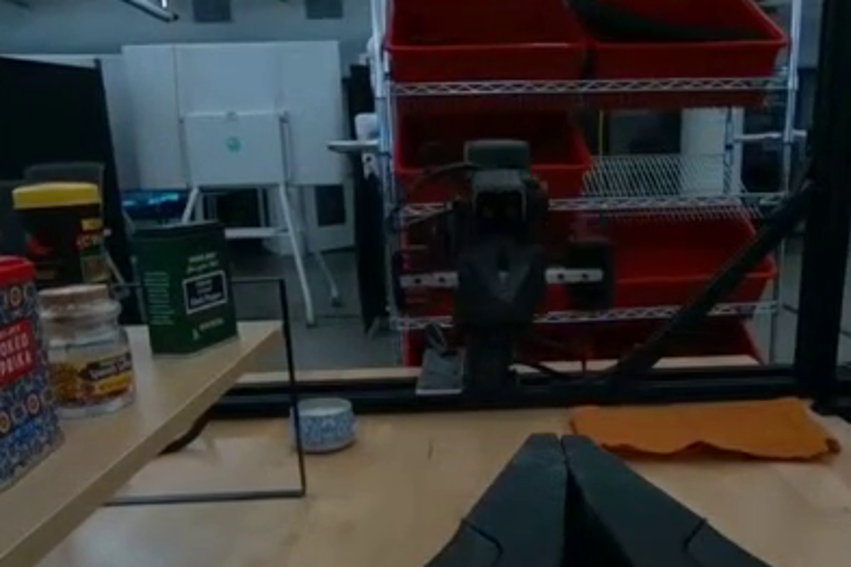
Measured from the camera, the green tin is 44.0 cm away.
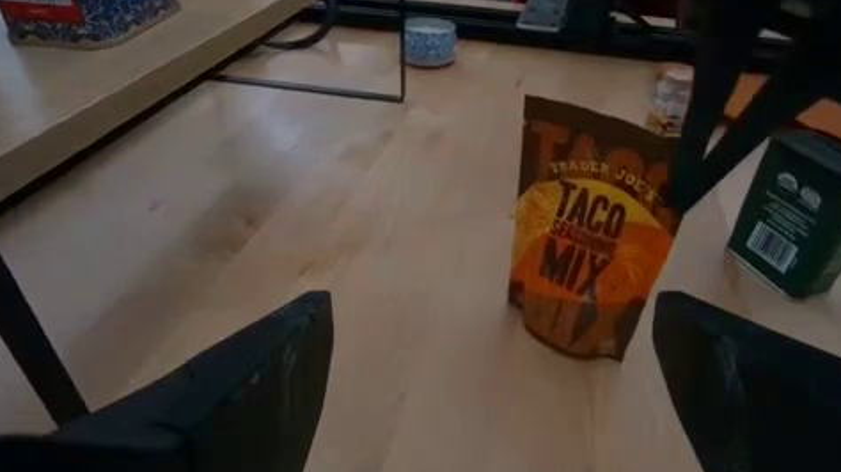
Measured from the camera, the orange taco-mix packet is 24.3 cm away.
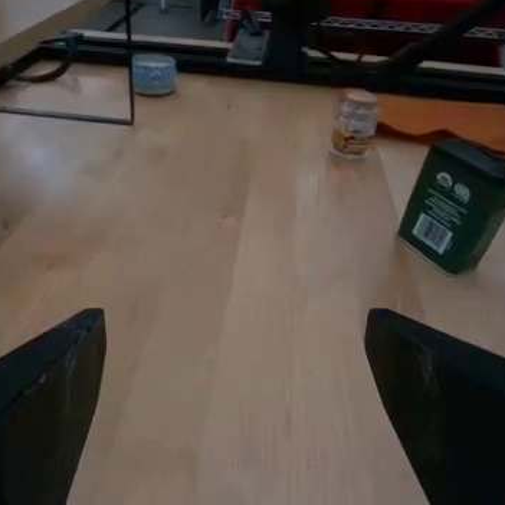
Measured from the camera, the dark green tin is 31.1 cm away.
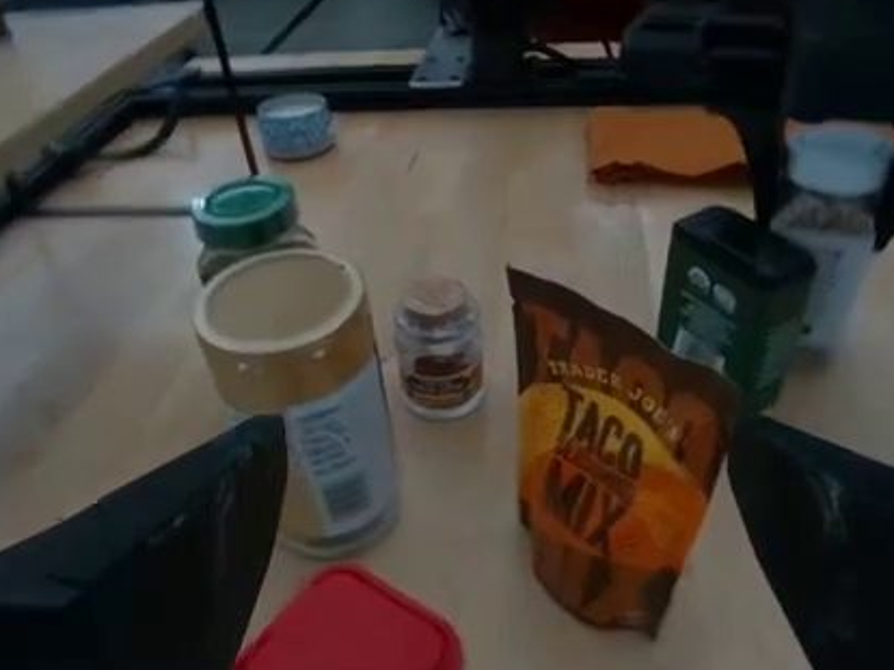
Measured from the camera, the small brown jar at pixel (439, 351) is 32.3 cm away.
